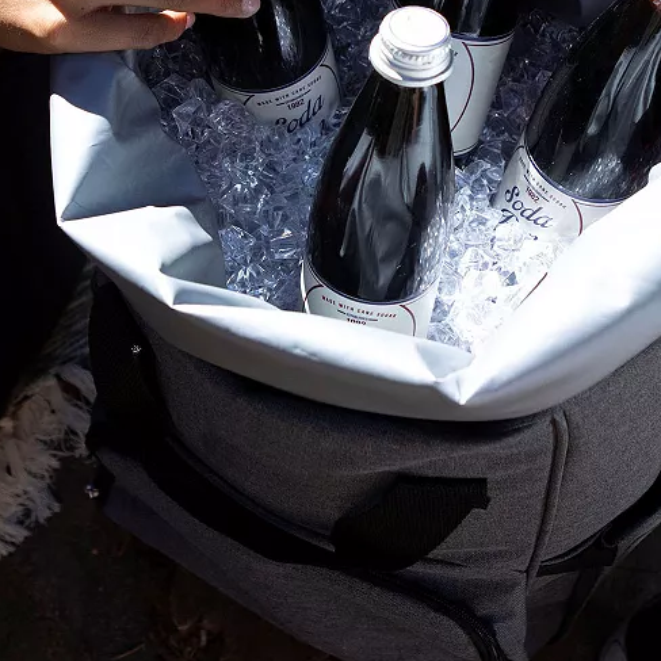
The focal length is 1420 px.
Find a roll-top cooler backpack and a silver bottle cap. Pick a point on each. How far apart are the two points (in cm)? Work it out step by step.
Roll-top cooler backpack: pixel (411, 424), depth ≈ 51.2 cm
Silver bottle cap: pixel (412, 48), depth ≈ 47.4 cm
Offset across the image ≈ 13.1 cm
Depth offset = 51.2 - 47.4 = 3.8 cm
Straight-line distance = √(offset across the image² + depth offset²) = √(13.1² + 3.8²) = 13.6 cm
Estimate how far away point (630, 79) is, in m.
0.558
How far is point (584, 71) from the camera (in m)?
0.569
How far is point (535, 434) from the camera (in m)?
0.517
